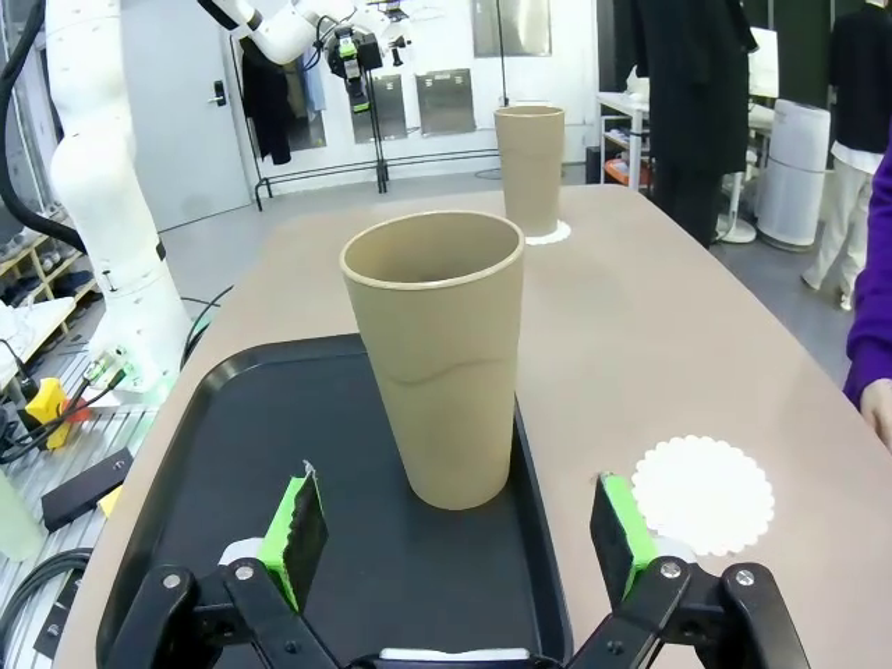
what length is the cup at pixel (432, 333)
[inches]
around 6.6 in
